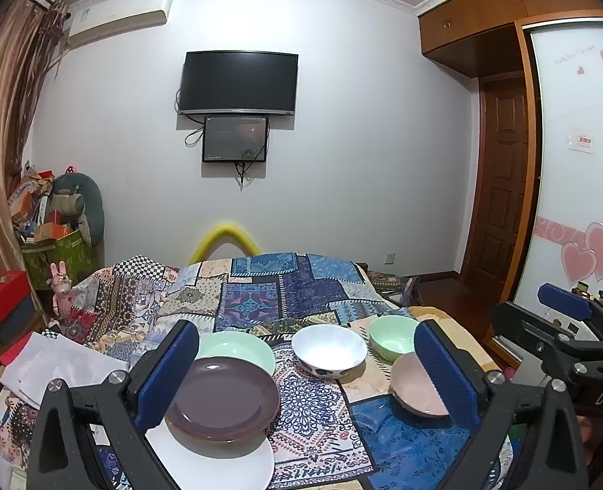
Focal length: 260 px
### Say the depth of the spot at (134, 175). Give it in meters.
1.41

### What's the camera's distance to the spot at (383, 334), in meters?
0.56

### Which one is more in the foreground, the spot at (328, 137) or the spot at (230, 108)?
spot at (230, 108)

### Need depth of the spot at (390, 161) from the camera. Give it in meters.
1.81

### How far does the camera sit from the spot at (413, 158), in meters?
1.84

